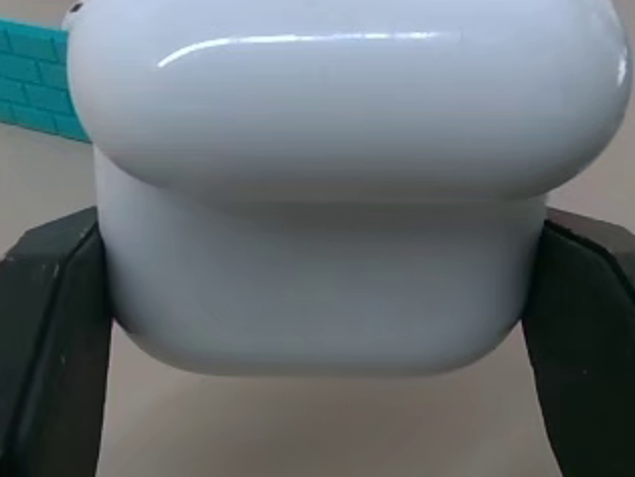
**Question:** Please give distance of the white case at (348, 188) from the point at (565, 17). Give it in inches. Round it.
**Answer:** Approx. 1 in.

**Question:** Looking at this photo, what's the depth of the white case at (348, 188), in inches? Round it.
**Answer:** Approx. 3 in.

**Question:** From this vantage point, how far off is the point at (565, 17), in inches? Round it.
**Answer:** Approx. 3 in.

